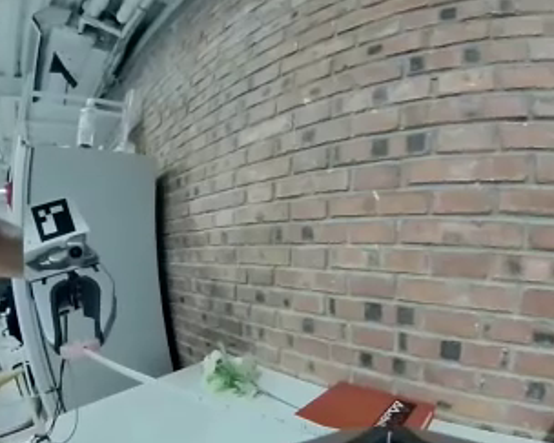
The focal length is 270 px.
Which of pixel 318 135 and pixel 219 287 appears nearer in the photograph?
pixel 318 135

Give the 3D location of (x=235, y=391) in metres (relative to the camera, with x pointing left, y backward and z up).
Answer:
(0.137, -0.670, -0.426)

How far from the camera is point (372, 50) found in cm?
60.1

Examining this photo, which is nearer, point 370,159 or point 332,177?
point 370,159

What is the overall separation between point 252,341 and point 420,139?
29.60 inches

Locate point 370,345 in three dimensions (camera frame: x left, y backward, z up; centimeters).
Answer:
(-19.5, -54.6, -27.3)

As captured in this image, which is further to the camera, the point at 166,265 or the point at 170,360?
the point at 166,265

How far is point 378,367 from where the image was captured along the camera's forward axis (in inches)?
20.74

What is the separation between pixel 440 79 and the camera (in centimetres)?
47.7

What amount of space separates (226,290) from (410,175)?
2.322 feet

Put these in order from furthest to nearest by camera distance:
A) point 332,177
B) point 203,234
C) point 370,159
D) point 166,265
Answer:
point 166,265 → point 203,234 → point 332,177 → point 370,159

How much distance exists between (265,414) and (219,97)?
1.016m

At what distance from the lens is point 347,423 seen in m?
0.422

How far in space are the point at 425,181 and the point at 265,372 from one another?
0.695 metres

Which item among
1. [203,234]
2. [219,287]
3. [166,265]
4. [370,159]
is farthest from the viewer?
[166,265]

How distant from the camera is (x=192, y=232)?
1.151 metres

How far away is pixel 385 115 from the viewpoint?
56.1cm

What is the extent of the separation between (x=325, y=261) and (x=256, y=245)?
0.260 metres

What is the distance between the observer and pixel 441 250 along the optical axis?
0.446 metres

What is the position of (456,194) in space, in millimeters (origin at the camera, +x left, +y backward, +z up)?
(-312, -434, 66)

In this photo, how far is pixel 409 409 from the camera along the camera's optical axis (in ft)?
1.377

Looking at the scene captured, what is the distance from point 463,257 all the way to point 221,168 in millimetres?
815

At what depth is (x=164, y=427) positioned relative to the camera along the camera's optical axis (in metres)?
0.542
